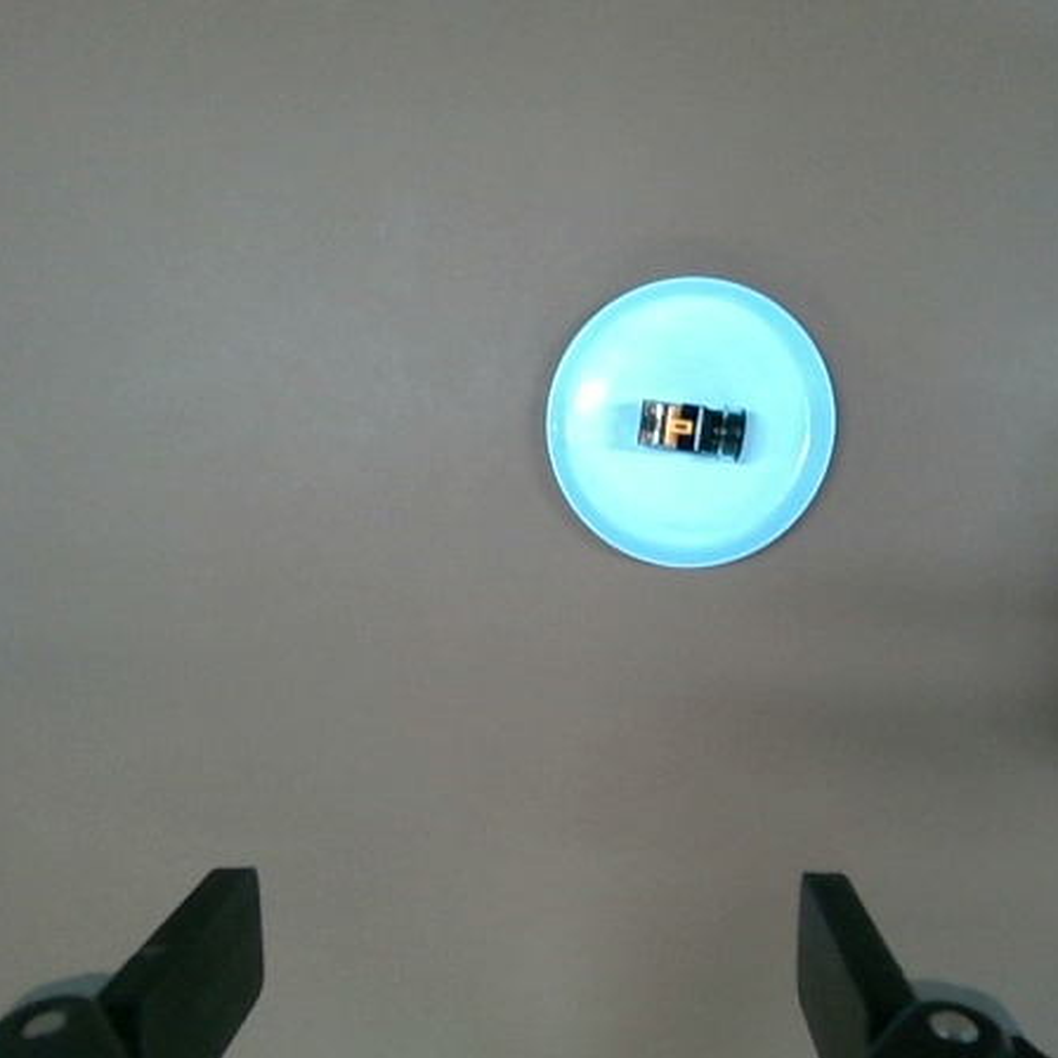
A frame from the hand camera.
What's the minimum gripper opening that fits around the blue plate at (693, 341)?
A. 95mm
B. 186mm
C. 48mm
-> B
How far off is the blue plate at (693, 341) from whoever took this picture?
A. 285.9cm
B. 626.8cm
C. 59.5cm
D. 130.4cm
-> C
